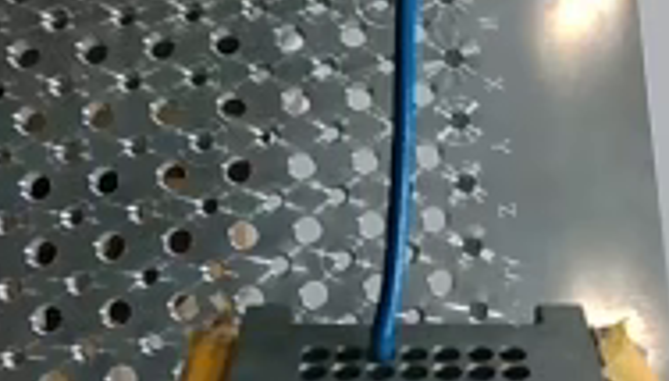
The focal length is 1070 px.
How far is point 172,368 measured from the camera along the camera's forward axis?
32.5cm

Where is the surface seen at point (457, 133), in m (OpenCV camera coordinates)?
(0.039, -0.018, 0.335)

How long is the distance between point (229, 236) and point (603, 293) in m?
0.118

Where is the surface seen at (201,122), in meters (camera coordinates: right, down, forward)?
(-0.041, -0.021, 0.331)

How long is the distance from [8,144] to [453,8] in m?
0.142

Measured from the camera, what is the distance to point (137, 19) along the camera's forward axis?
13.12 inches

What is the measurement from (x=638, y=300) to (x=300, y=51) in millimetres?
132

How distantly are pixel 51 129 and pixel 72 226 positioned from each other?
3.0 centimetres

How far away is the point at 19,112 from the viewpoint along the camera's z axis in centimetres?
33.0

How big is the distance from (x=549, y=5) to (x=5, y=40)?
0.552 feet

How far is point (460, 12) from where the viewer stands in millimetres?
338

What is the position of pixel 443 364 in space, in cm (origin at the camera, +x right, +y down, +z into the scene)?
(1.2, 1.9, 11.6)

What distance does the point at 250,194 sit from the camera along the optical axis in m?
0.330

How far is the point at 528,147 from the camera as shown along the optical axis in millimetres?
336

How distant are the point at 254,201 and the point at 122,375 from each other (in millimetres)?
66

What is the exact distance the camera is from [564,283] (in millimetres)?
332

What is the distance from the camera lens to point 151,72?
0.332 metres

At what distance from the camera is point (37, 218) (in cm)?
32.7
